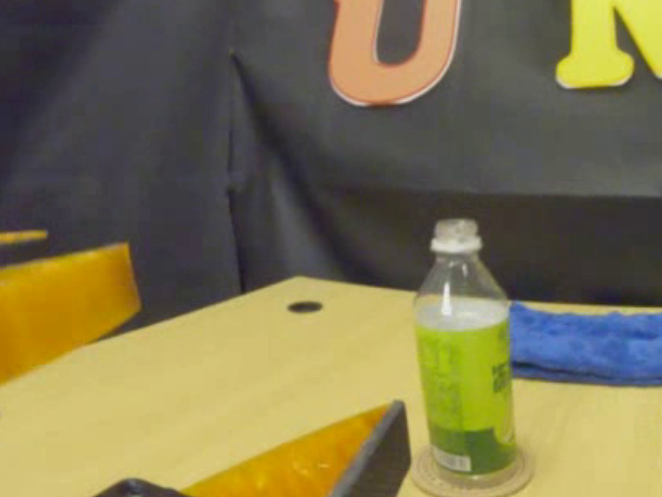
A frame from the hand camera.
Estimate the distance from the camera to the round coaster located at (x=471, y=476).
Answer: Roughly 32.3 cm from the viewpoint.
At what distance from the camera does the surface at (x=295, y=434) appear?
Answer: 43.5 cm.
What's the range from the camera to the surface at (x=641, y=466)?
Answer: 30.0 cm or so.
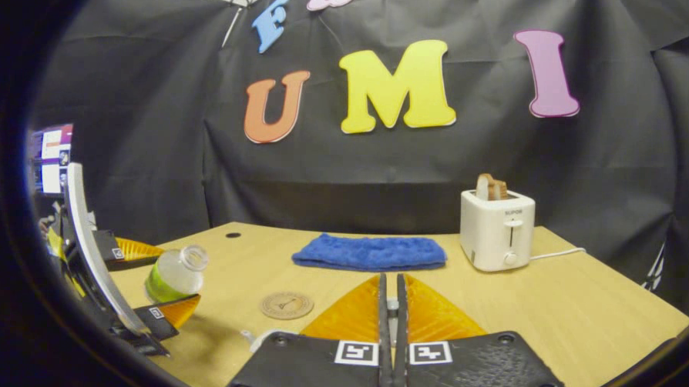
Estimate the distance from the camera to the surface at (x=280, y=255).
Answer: Roughly 60.2 cm from the viewpoint.
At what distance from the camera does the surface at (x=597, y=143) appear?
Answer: 36.0 cm.
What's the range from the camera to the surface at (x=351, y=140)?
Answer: 71.1 cm or so.
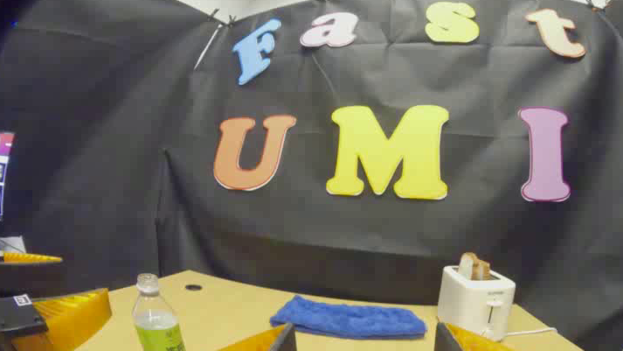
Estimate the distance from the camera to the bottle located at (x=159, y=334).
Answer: Roughly 24.7 cm from the viewpoint.
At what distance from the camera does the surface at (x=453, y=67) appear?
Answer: 75.1 cm.
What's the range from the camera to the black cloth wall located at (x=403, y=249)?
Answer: 67.6 cm or so.
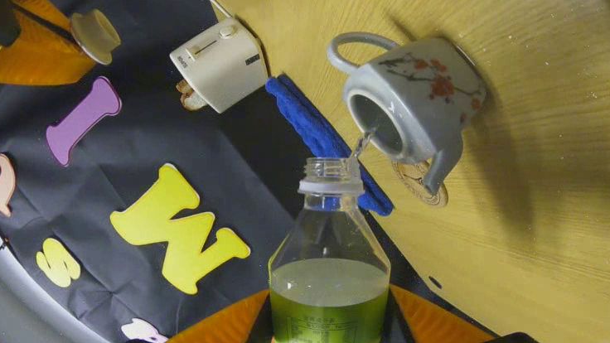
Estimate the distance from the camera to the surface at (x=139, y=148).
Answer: Roughly 59.2 cm from the viewpoint.
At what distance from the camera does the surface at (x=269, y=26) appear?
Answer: 31.7 cm.
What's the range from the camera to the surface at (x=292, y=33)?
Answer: 27.7 cm or so.
